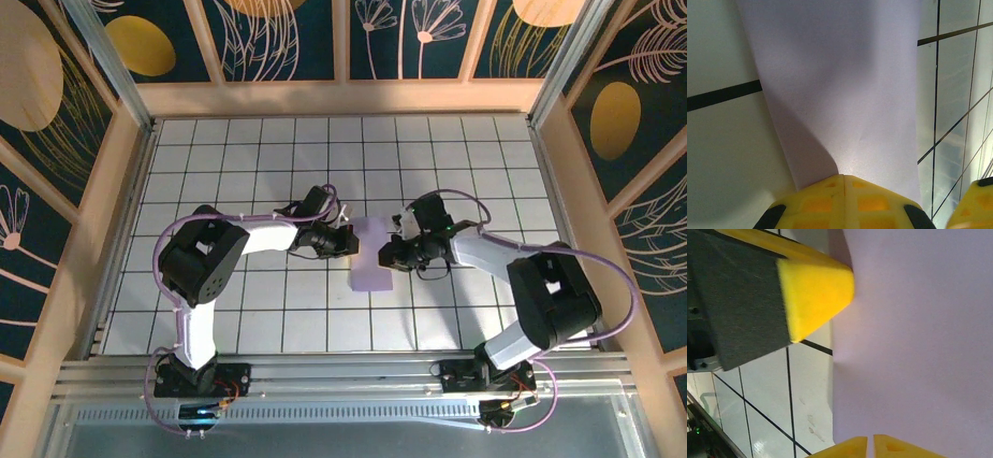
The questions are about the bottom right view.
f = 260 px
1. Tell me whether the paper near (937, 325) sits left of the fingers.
no
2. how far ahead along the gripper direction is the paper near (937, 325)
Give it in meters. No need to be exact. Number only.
0.04
